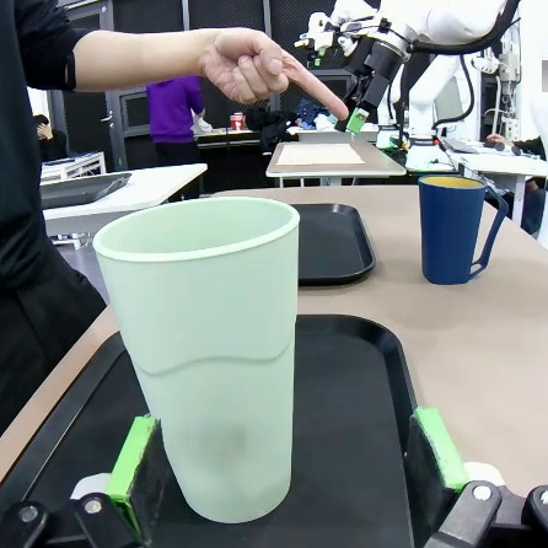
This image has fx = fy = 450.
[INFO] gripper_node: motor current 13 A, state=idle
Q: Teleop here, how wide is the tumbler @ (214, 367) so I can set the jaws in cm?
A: 7.2 centimetres
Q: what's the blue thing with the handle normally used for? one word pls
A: Drinking
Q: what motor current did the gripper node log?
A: The gripper node logged a motor current of 13 A.
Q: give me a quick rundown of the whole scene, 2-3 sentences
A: A pale green cup stands on a black tray between the green-tipped gripper jaws, with a second black tray and a dark blue mug further back on a beige table. A person in black on the left is pointing a finger to the right. White robot arms, more tables and a few people are in the background.
